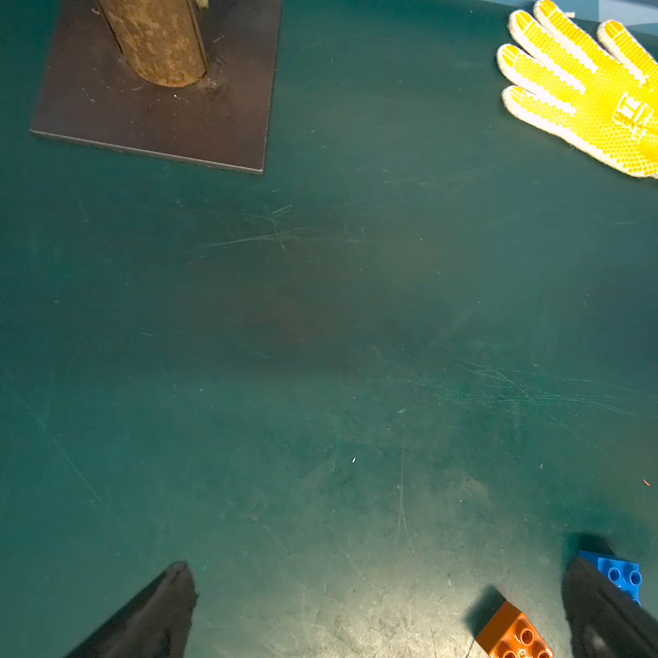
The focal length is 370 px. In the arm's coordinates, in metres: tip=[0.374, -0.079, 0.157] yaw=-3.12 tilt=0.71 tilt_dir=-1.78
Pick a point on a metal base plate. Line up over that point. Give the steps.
Metal base plate: pixel (203, 124)
Spot straight below the gripper: (334, 482)
Offset right in the image ≈ -0.099 m
Offset up in the image ≈ 0.229 m
Image right, in the arm's axes = (cos(yaw), sin(yaw)) = (cos(-3.12), sin(-3.12)) = (-1.000, -0.022)
Image up, in the arm's axes = (-sin(yaw), cos(yaw)) = (0.022, -1.000)
Move = offset right × image right + offset up × image up = -0.099 × (-1.000, -0.022) + 0.229 × (0.022, -1.000) = (0.104, -0.227) m
Goal = tip + move = (0.374, -0.079) + (0.104, -0.227) = (0.478, -0.306) m
Length of the move = √(0.104² + (-0.227)²) = 0.250 m
Lined up before moving (within 0.02 m)? 0.250 ≥ 0.02, so no
